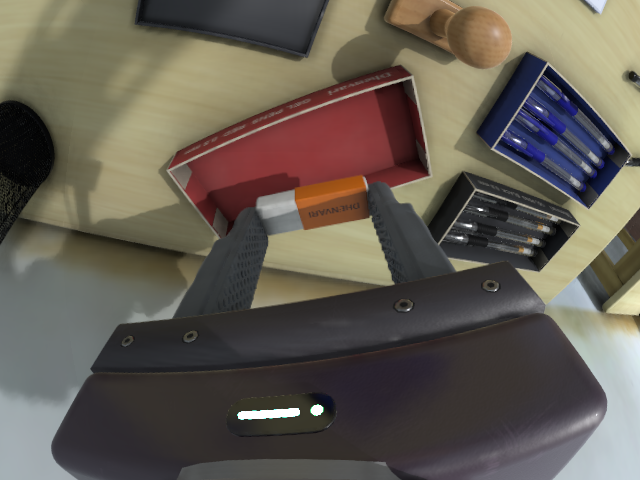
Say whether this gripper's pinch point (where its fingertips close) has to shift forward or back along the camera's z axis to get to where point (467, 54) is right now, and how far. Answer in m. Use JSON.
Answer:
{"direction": "back", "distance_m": 0.065}

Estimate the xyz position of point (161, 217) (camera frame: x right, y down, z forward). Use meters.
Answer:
(-0.137, -0.020, 0.260)

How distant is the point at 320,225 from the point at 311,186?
2.3 centimetres

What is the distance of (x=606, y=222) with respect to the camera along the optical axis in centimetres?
31.4

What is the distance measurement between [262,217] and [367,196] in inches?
2.29

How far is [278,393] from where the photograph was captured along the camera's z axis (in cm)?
5.3

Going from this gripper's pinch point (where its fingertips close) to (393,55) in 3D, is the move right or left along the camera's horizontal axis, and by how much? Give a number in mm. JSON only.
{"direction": "right", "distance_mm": 49}

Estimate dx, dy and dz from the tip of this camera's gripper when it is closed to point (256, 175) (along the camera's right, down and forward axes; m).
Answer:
(-0.045, -0.034, 0.054)

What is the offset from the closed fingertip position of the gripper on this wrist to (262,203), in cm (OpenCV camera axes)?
(-2.9, -0.5, -1.0)

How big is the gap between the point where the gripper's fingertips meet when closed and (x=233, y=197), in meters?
0.096

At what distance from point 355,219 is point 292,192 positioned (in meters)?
0.038

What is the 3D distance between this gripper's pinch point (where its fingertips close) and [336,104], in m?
0.079

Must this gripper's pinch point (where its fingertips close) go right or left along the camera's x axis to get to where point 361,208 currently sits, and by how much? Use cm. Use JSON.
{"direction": "right", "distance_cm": 2.5}

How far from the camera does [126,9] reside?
14.1 cm

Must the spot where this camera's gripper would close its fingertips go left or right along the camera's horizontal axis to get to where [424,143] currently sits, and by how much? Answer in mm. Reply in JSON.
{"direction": "right", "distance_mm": 72}

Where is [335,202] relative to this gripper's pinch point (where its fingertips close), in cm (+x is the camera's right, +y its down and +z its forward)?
(1.1, -0.5, -1.2)

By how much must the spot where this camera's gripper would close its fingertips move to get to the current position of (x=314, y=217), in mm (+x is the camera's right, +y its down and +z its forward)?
(-1, 2, -5)

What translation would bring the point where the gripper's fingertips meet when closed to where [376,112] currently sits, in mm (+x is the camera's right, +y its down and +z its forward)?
(41, -73, 25)

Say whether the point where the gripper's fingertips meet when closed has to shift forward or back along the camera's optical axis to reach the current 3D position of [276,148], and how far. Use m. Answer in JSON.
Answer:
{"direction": "forward", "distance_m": 0.040}

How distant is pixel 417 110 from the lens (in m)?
0.188
